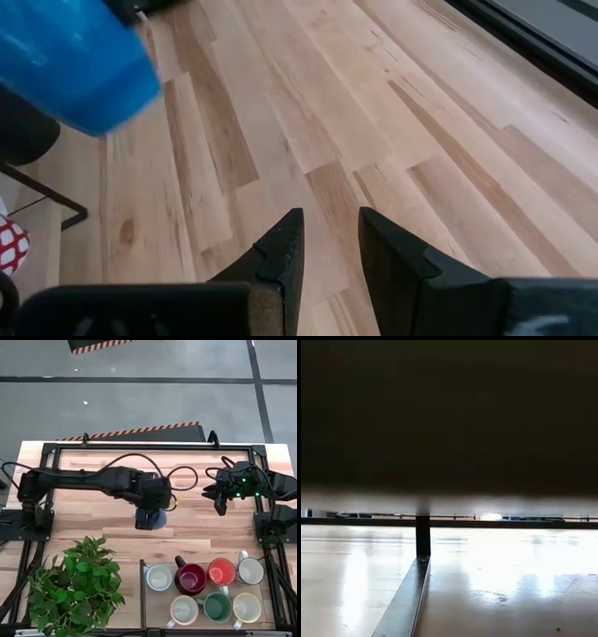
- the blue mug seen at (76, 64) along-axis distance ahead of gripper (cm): 8
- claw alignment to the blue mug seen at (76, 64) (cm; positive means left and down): [14, -5]
